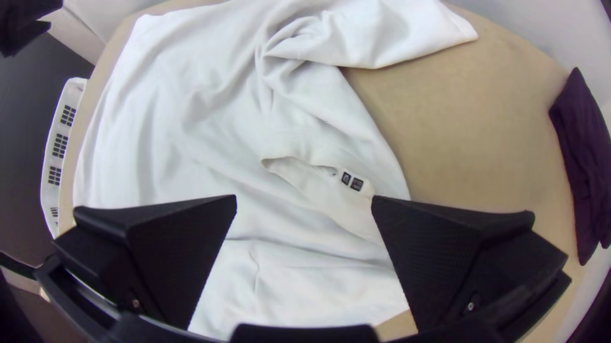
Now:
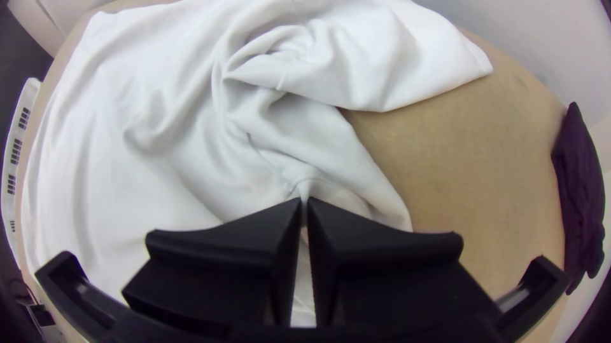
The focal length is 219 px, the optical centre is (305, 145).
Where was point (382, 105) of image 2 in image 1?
[372, 63]
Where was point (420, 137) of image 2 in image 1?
[407, 86]
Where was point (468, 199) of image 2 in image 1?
[453, 134]
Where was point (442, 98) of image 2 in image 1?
[427, 58]
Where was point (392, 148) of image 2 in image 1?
[384, 94]
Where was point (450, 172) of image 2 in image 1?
[434, 112]
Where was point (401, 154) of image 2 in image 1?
[392, 98]
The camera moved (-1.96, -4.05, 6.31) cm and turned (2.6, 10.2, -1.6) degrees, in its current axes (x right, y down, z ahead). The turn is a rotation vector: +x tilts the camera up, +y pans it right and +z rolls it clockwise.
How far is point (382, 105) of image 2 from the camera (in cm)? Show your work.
In image 1: (372, 63)
Lens distortion: too large to triangulate
Depth: about 14.4 cm
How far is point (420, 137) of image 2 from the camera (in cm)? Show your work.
In image 1: (407, 86)
Lens distortion: too large to triangulate
Depth: about 14.6 cm
